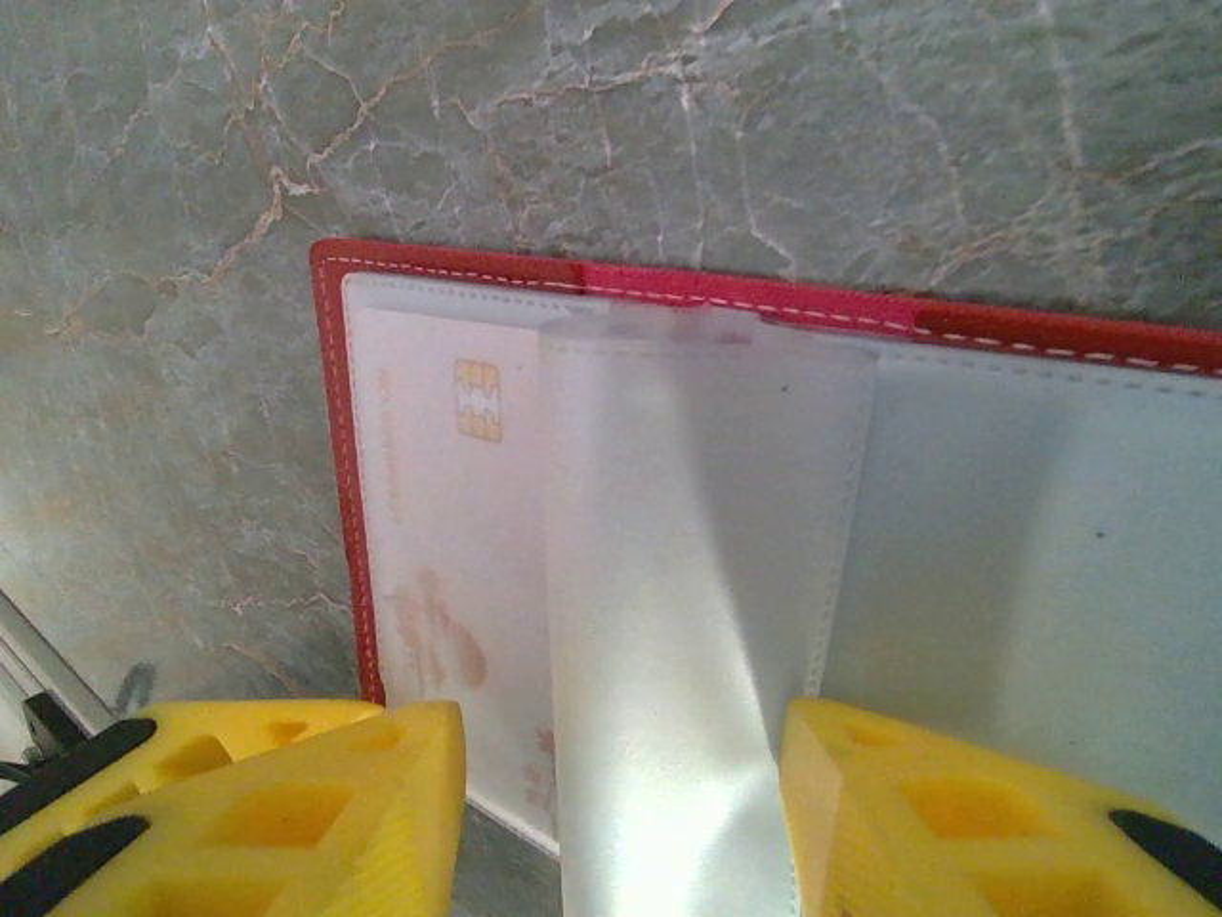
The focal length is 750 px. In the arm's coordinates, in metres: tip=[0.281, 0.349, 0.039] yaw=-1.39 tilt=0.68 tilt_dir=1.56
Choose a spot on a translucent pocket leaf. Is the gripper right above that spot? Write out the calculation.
Translucent pocket leaf: pixel (688, 612)
Spot straight below the gripper: (633, 722)
Gap right in the image: about 0.006 m
Gap up in the image: about 0.016 m
Image right, in the arm's axes = (cos(yaw), sin(yaw)) = (cos(-1.39), sin(-1.39)) = (0.180, -0.984)
Image up, in the arm's axes = (-sin(yaw), cos(yaw)) = (0.984, 0.180)
Move = gap right * image right + gap up * image up = 0.006 * (0.180, -0.984) + 0.016 * (0.984, 0.180) = (0.017, -0.003) m
New position = tip + move = (0.281, 0.349) + (0.017, -0.003) = (0.298, 0.346) m
Distance to move = sqrt(0.017^2 + (-0.003)^2) = 0.017 m
Lined up (within 0.02 m)? 0.017 < 0.02, so yes
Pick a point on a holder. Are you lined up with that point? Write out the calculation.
Holder: pixel (344, 478)
Spot straight below the gripper: (633, 722)
Gap right in the image: about -0.079 m
Gap up in the image: about 0.011 m
Image right, in the arm's axes = (cos(yaw), sin(yaw)) = (cos(-1.39), sin(-1.39)) = (0.180, -0.984)
Image up, in the arm's axes = (-sin(yaw), cos(yaw)) = (0.984, 0.180)
Move = gap right * image right + gap up * image up = -0.079 * (0.180, -0.984) + 0.011 * (0.984, 0.180) = (-0.003, 0.080) m
New position = tip + move = (0.281, 0.349) + (-0.003, 0.080) = (0.278, 0.429) m
Distance to move = sqrt((-0.003)^2 + 0.080^2) = 0.080 m
Lined up (within 0.02 m)? 0.080 >= 0.02, so no
